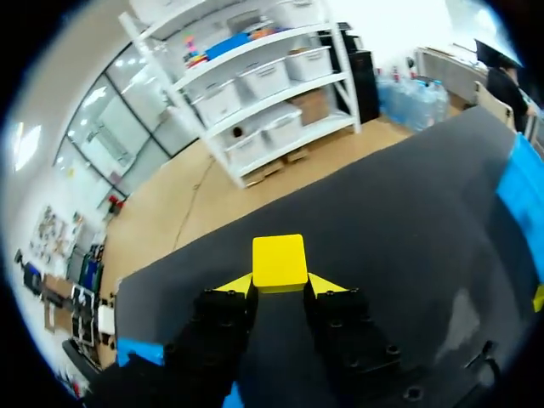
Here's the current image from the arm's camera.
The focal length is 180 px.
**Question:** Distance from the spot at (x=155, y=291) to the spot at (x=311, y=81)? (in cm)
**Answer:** 134.0 centimeters

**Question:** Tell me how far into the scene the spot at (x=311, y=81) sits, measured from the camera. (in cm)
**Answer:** 99.2 centimeters

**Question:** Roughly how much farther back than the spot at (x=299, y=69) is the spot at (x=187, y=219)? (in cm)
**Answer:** 58.9 centimeters

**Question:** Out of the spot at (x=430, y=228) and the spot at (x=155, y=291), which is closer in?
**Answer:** the spot at (x=430, y=228)

